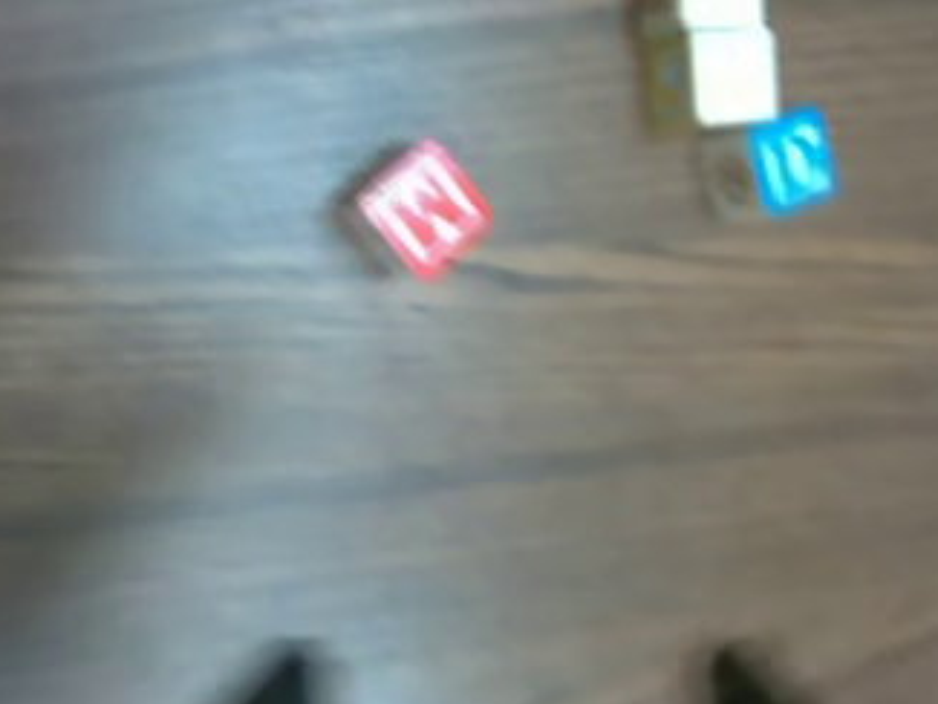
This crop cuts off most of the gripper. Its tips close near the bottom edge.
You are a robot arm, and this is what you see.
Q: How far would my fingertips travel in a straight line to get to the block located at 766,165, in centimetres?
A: 25.3 cm.
